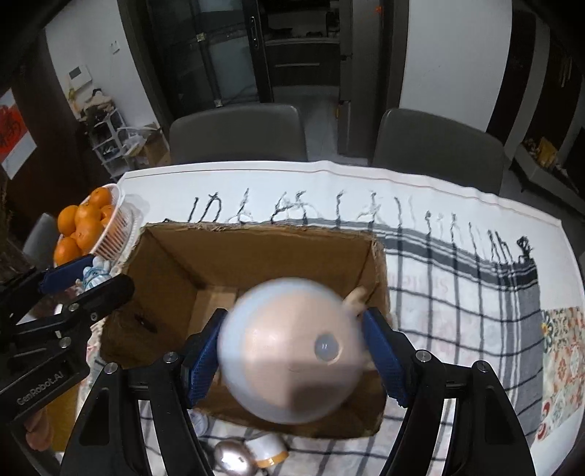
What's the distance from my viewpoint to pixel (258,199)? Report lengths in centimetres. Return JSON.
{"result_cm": 41.2}
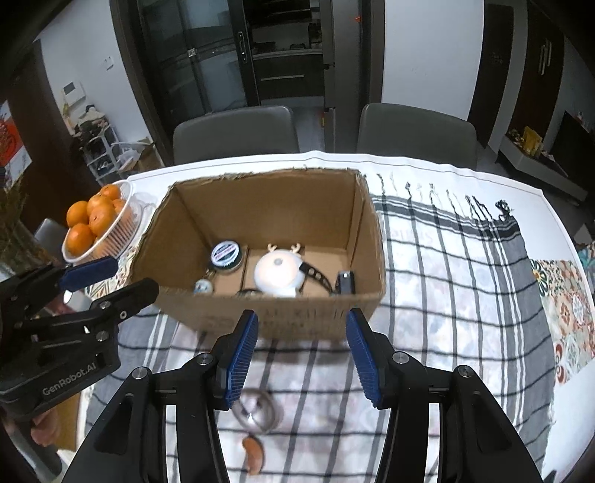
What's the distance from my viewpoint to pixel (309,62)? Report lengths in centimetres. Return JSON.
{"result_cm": 216.8}
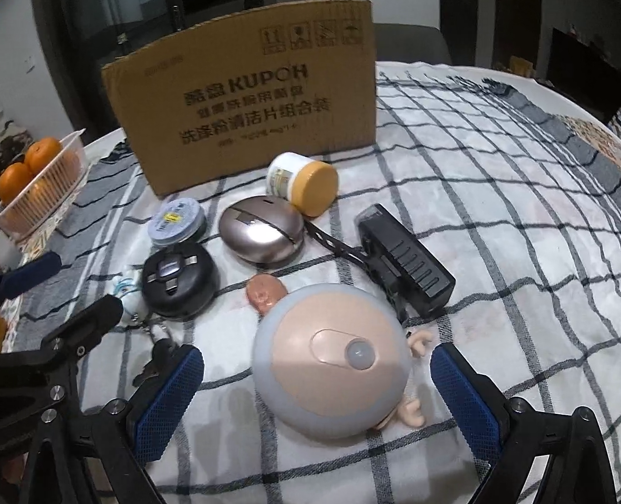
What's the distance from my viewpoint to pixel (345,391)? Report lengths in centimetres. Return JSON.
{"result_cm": 9.6}
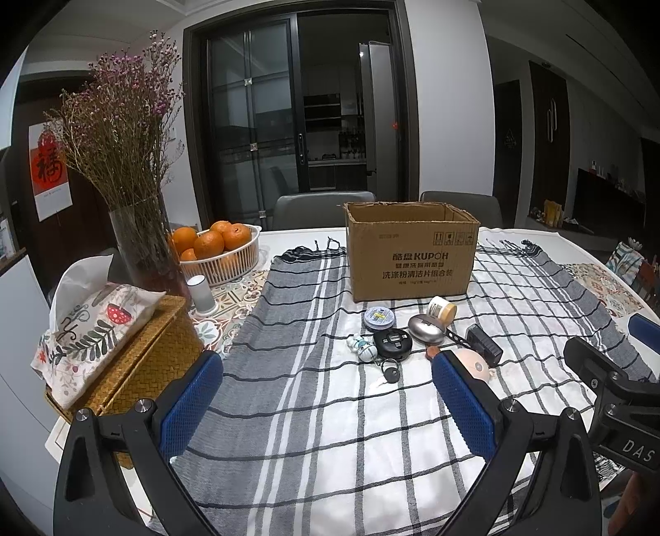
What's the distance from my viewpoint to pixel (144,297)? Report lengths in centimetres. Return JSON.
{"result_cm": 28.3}
